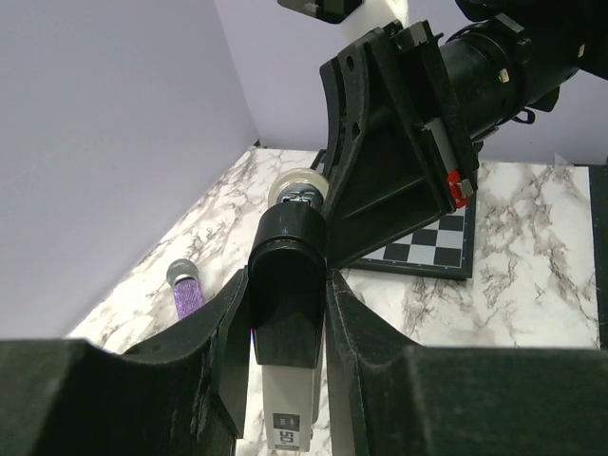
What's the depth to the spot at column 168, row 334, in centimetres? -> roughly 8.4 centimetres
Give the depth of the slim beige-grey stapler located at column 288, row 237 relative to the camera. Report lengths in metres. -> roughly 0.123 metres
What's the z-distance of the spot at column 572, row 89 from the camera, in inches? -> roughly 23.7 inches
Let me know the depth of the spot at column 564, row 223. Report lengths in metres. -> roughly 0.546 metres
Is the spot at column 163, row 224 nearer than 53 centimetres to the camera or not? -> nope
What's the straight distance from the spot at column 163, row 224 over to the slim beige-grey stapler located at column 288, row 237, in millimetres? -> roughly 684 millimetres
